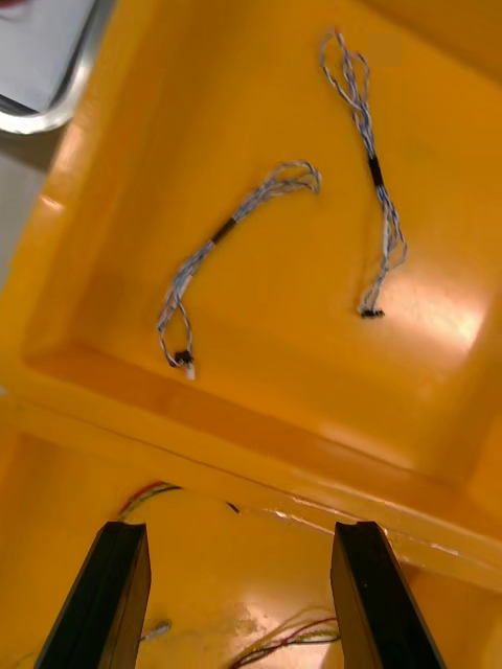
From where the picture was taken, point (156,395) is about 23 centimeters away.
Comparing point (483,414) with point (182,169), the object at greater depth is point (483,414).
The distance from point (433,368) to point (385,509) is 11 centimeters.
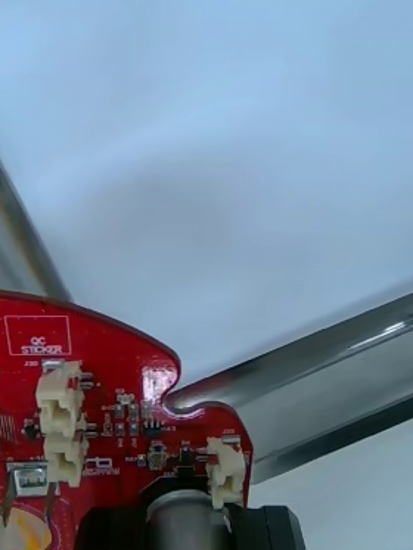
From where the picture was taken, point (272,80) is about 17 centimeters away.
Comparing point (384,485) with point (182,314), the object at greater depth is point (384,485).
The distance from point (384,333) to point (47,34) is 15 centimeters.
